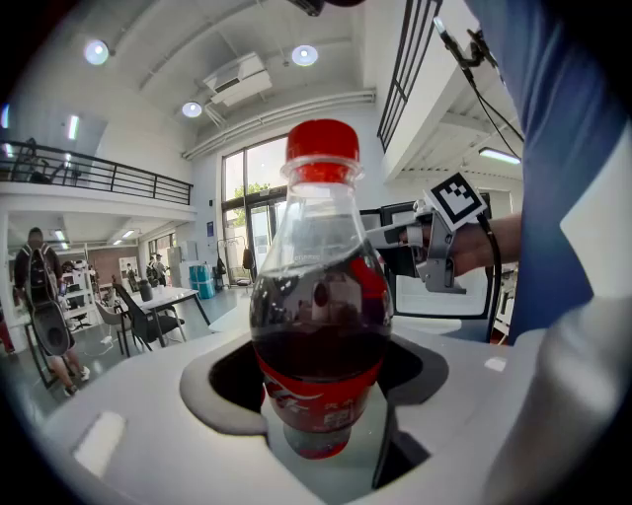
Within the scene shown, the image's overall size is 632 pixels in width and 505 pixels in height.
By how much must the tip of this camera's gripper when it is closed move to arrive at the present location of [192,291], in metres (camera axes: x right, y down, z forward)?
(-1.459, 0.412, 1.307)

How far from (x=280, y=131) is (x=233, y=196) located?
2.39m

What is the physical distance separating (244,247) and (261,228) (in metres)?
0.76

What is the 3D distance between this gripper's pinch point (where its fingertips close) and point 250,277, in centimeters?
456.5

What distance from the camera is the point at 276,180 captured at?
3.85 meters

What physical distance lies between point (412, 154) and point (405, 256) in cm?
281.1

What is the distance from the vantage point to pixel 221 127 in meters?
3.18

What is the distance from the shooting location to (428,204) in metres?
0.18

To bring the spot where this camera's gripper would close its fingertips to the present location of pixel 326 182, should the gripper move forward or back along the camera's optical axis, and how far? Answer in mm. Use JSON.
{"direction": "back", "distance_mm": 27}

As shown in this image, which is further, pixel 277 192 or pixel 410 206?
pixel 277 192

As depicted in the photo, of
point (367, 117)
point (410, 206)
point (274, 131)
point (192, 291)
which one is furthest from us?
point (274, 131)

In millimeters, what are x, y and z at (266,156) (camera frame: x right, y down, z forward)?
(-1476, -2809, 3824)

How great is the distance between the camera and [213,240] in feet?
12.93

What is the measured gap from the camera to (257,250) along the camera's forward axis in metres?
4.18

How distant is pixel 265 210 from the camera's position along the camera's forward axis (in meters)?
4.02

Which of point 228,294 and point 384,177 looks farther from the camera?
point 228,294

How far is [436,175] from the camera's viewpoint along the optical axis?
2911 mm

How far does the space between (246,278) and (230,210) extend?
2.12m

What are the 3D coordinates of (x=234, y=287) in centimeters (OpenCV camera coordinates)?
(-250.6, 109.9, 417.0)

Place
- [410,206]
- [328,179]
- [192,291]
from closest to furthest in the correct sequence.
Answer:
[328,179] → [410,206] → [192,291]

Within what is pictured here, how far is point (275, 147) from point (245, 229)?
8.438 feet

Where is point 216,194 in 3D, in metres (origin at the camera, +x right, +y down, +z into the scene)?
(-2.952, -1.692, 3.787)

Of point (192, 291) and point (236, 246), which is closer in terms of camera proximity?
point (192, 291)

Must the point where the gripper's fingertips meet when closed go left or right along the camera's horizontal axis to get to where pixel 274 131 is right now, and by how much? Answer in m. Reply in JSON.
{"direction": "left", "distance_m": 1.224}

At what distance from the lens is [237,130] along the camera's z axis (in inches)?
127.94

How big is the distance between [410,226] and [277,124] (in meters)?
4.94

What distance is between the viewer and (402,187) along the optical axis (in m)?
3.13
